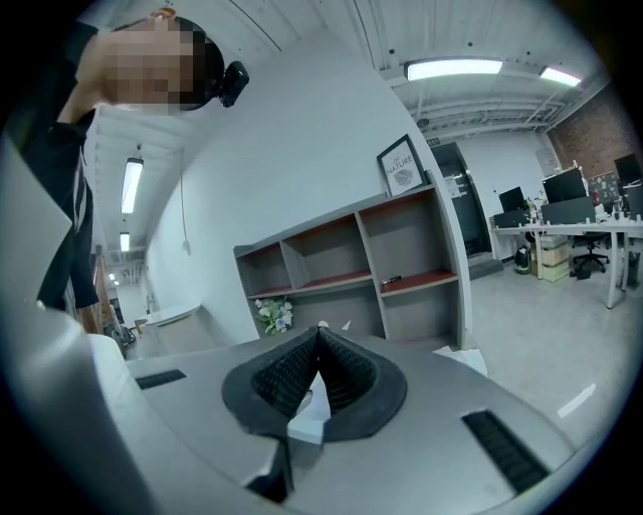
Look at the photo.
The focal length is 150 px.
From the camera, how far is pixel (236,249)?
(A) 714 millimeters (B) 298 millimeters (C) 192 millimeters (D) 461 millimeters
(A) 714 millimeters

Find the difference in distance from the camera, pixel (193,247) versus pixel (318,284).
(A) 282 millimeters (B) 586 millimeters
(B) 586 millimeters

Range to pixel (310,126)?
(A) 608 millimeters (B) 360 millimeters
(A) 608 millimeters

distance camera pixel (226,305)
(A) 1011 millimeters (B) 559 millimeters (C) 310 millimeters
(A) 1011 millimeters

